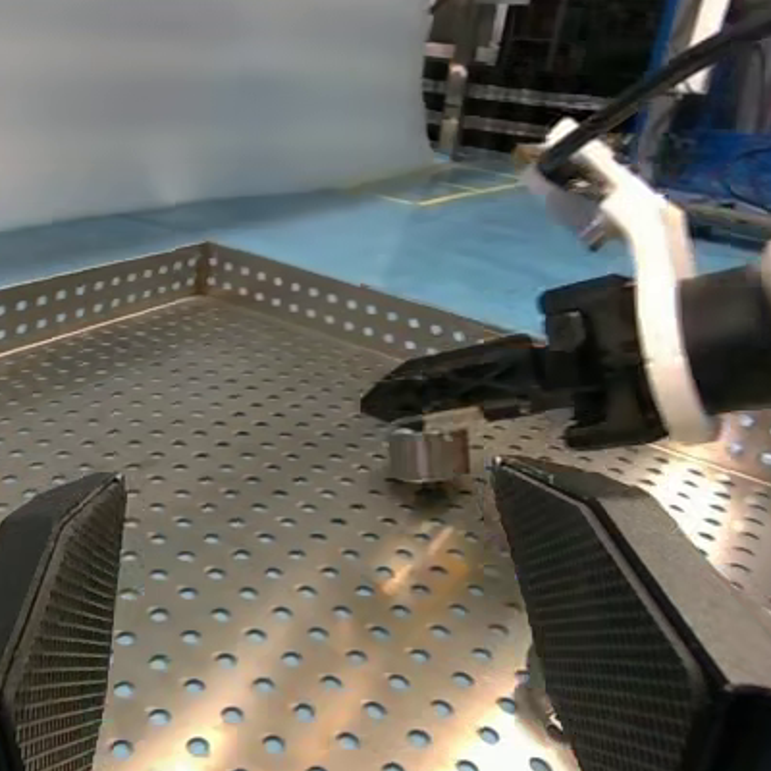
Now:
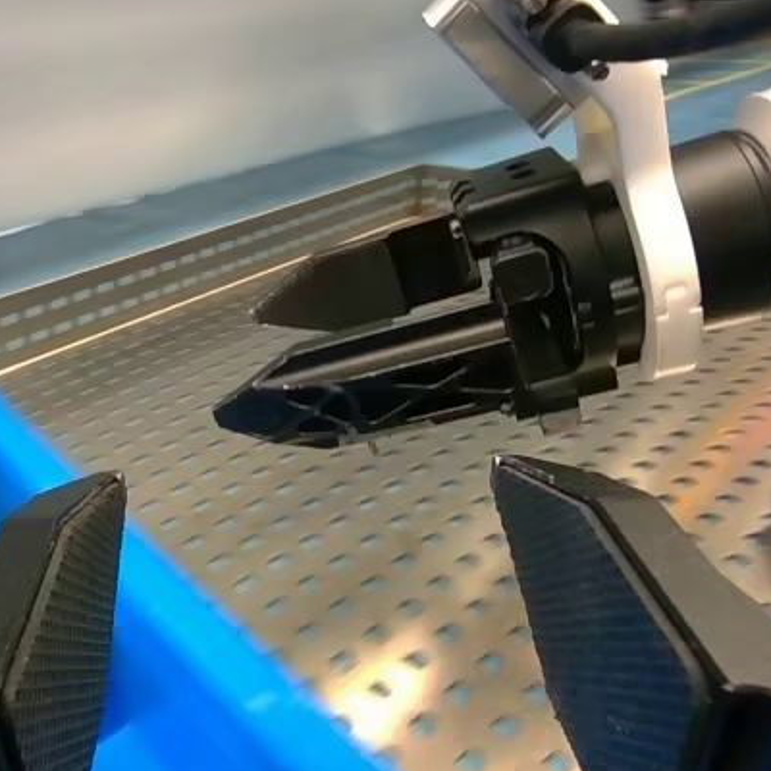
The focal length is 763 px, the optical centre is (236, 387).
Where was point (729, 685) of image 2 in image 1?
on the gripper
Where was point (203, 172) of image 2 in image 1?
out of view
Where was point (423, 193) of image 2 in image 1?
[207, 272]
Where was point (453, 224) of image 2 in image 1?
moved
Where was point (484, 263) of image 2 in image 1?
moved
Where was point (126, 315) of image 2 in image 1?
out of view
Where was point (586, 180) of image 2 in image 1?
moved
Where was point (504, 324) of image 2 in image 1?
moved
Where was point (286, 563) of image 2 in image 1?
out of view
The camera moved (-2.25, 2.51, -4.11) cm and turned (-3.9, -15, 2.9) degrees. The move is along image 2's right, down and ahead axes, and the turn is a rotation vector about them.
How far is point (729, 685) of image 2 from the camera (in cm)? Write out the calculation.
In image 1: it moves with the camera, so can't triangulate
Depth by eye ≈ 5.9 cm
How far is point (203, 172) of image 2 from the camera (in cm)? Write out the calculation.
In image 1: out of view, so can't triangulate
Depth by eye ≈ 69.7 cm
